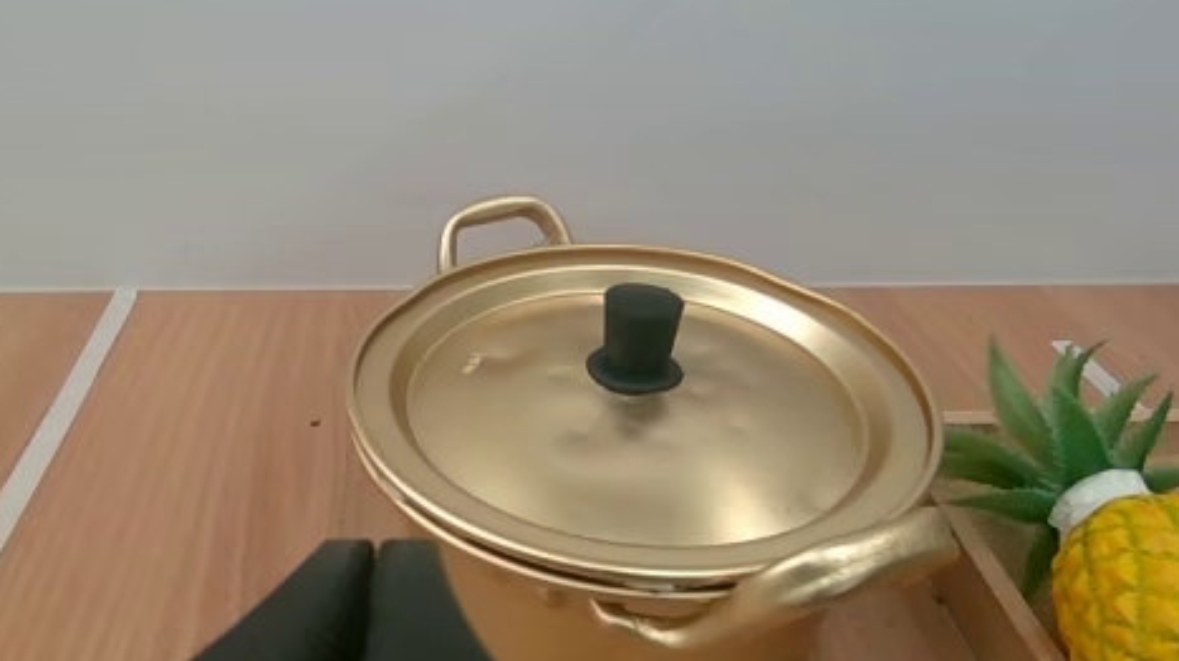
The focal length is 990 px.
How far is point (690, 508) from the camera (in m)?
0.24
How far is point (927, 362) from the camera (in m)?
0.45
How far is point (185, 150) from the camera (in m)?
0.46
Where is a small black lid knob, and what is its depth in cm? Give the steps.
Location: (632, 364)
Edges: (634, 283), (634, 394)
Span in the image = 394 − 283 = 111 px
Physical span ≈ 3.2 cm
Distance from the camera = focal length × physical span / span in the image = 990 × 3.2 / 111 = 28.5 cm
